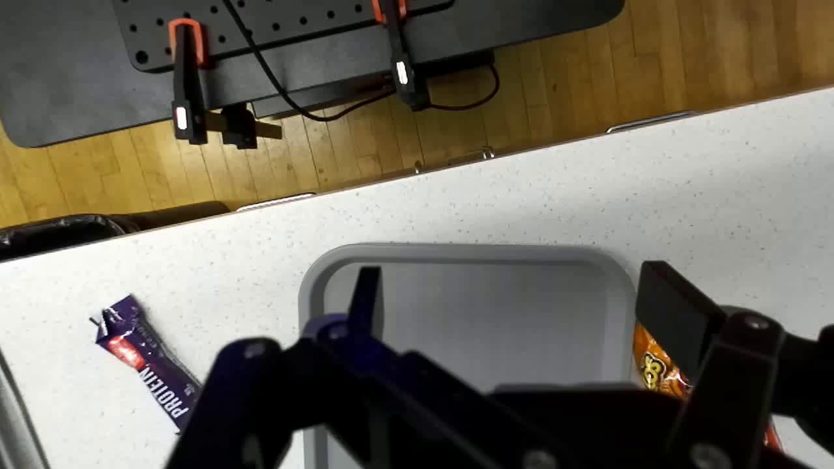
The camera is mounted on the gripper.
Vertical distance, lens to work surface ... 427 mm
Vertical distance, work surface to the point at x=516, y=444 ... 363 mm
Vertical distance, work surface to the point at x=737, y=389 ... 350 mm
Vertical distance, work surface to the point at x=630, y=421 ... 349 mm
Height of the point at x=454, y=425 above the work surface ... 358 mm
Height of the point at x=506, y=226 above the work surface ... 0 mm
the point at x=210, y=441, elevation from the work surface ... 356 mm
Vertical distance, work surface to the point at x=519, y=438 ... 361 mm
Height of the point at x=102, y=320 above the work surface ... 18 mm
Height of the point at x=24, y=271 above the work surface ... 0 mm
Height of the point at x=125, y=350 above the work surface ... 23 mm
